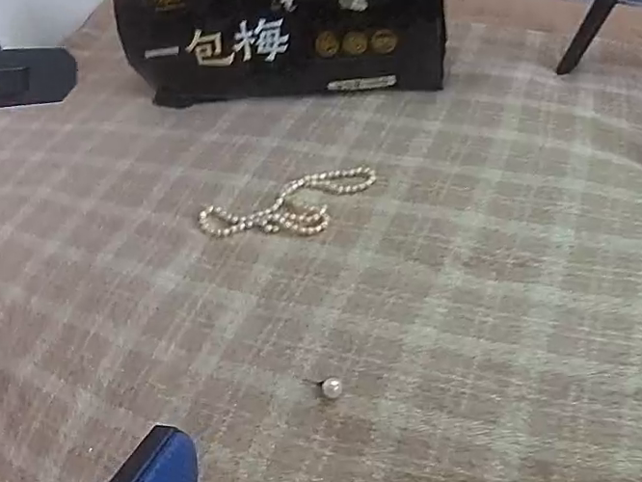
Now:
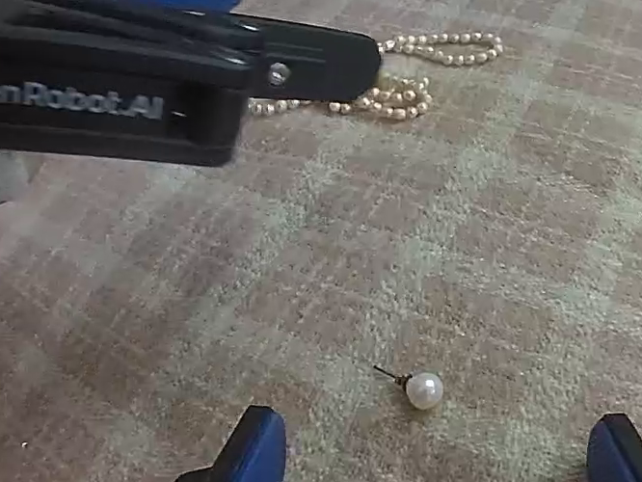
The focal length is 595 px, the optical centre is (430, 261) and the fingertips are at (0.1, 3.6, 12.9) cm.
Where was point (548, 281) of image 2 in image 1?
[401, 324]
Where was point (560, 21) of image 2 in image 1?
[415, 152]
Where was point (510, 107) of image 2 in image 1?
[380, 219]
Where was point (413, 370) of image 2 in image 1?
[325, 378]
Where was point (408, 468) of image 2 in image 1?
[326, 431]
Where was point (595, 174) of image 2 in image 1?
[432, 258]
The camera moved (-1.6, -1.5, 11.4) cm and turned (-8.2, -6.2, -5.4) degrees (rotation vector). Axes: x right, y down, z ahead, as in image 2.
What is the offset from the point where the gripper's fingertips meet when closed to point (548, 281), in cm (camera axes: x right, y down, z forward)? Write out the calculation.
Same point in image 1: (401, 324)
Lens distortion: small
Corrected for the turn = (401, 324) rotated by (8.2, 6.2, 5.4) degrees = (464, 239)
Shift in x = 464 - 548 = -84 px
Pixels from centre = 464 - 430 = 34 px
Depth = (focal length * move right - pixels from centre * move ahead) / shift = (595 * (-1.6) - 34 * 11.4) / (-84) = (-952 - 387.6) / (-84) = -1339.6 / (-84) = 15.9 cm
Right of the camera = (x - centre x) * depth / focal length = (548 - 430) * 15.9 / 595 = 3.2 cm
Down from the camera = (y - centre y) * depth / focal length = (281 - 261) * 15.9 / 595 = 0.5 cm
Offset = (right, down, depth) - fingertips = (3.2, 0.5, 15.9) - (0.1, 3.6, 12.9) = (3.1, -3.1, 3.0) cm
Between the fingers? no
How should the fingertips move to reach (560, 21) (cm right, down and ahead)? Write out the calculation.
Same point in image 1: (415, 152)
Lens distortion: too large to triangulate
Depth by eye ~ 23.0 cm
Right of the camera ~ 5.5 cm
Down from the camera ~ -10.0 cm
Offset = (right, down, depth) - fingertips = (5.5, -10.0, 23.0) - (0.1, 3.6, 12.9) = (5.4, -13.6, 10.1) cm
Between the fingers? no
